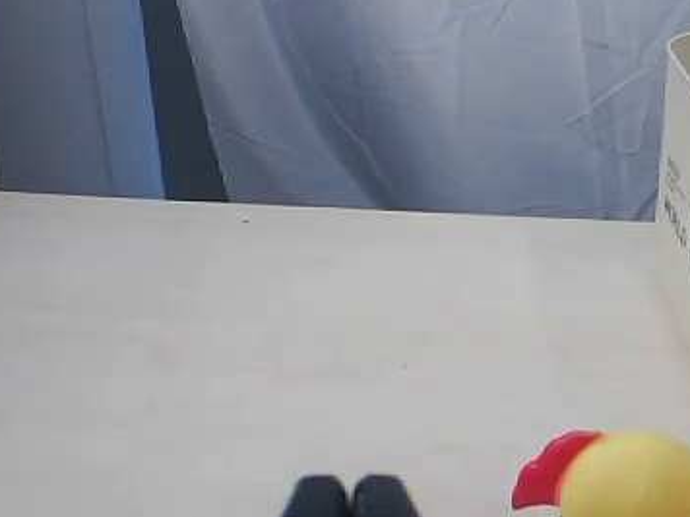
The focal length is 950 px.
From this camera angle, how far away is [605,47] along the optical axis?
0.795 m

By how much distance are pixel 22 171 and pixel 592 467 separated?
95.9 centimetres

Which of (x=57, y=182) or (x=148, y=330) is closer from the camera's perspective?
(x=148, y=330)

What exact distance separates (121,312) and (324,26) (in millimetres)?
410

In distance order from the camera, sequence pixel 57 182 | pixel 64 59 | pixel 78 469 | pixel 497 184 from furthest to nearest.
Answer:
pixel 57 182 → pixel 64 59 → pixel 497 184 → pixel 78 469

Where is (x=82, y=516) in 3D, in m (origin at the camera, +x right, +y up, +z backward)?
(-0.114, -0.112, -0.414)

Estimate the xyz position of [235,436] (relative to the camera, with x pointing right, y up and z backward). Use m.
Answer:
(-0.053, -0.087, -0.463)

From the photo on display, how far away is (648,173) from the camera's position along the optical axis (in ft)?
2.735

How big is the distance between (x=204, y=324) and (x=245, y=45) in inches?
17.90

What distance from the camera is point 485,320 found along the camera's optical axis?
1.834 feet

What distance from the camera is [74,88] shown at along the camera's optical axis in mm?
1121

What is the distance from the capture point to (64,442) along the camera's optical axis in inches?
18.13

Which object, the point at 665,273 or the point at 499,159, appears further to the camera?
the point at 499,159

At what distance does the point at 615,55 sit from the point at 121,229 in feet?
1.393

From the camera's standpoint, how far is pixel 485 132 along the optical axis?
855 mm

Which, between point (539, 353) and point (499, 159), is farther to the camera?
point (499, 159)

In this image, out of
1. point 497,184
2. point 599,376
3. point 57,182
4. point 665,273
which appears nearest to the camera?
point 599,376

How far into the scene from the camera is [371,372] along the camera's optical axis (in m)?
0.512

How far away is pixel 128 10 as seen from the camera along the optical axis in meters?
1.019

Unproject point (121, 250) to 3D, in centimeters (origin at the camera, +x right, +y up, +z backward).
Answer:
(-15.3, 0.5, -65.4)

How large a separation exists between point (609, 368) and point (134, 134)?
0.743 m

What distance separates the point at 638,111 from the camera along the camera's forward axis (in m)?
0.813

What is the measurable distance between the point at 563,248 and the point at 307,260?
17.3 centimetres
